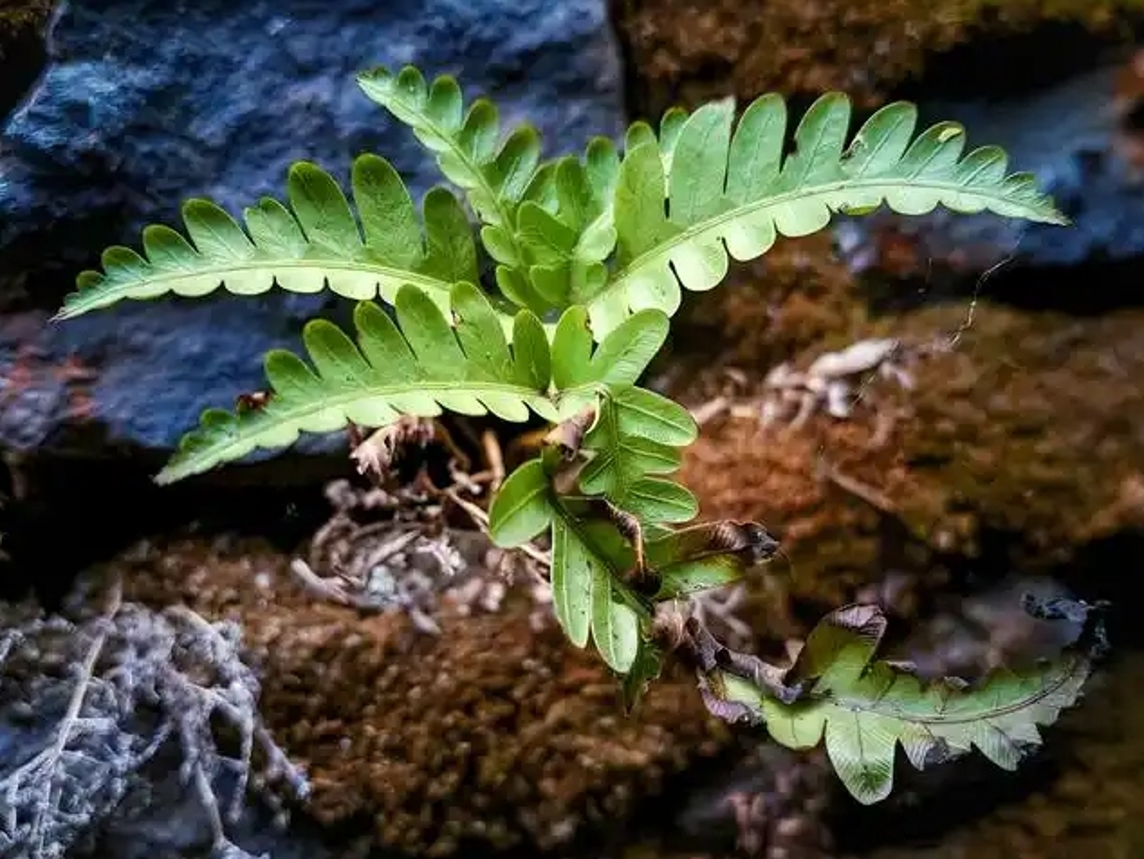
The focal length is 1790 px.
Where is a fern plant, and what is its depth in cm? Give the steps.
Pixel: (592, 363)
Edges: (296, 168), (1076, 688)
Span in pixels = sqrt((1076 - 296)^2 + (688 - 168)^2) = 937 px
True span: about 17.0 cm
Distance = focal length * true span / span in pixels = 1790 * 17.0 / 937 = 32.5 cm
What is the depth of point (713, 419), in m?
0.382
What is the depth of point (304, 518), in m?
0.379
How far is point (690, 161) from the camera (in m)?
0.331
